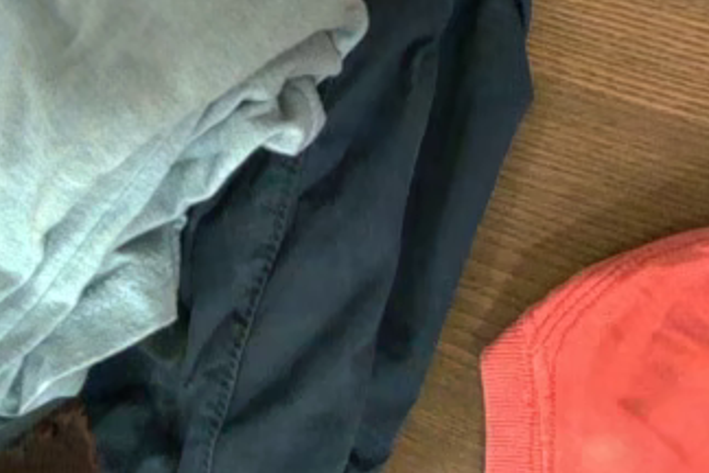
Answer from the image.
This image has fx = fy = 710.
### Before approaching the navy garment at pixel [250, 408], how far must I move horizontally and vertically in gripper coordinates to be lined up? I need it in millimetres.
It's 56 millimetres to the left and 78 millimetres down in the gripper's frame.

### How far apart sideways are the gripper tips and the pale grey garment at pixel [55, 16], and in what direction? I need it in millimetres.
Around 99 millimetres to the left.

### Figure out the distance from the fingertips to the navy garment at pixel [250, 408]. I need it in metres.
Around 0.129 metres, I'd say.

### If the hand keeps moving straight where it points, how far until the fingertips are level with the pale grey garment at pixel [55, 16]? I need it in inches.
Approximately 4.3 inches.

